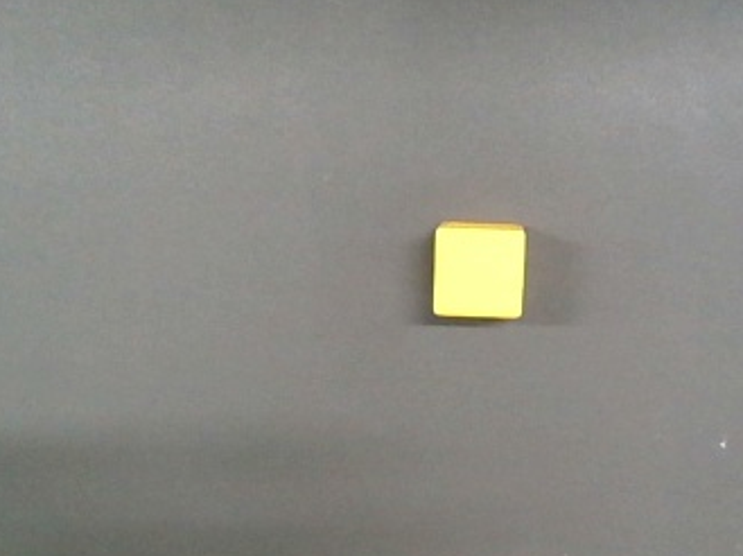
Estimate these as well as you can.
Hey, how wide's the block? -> 56 mm.
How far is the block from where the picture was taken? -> 496 mm.
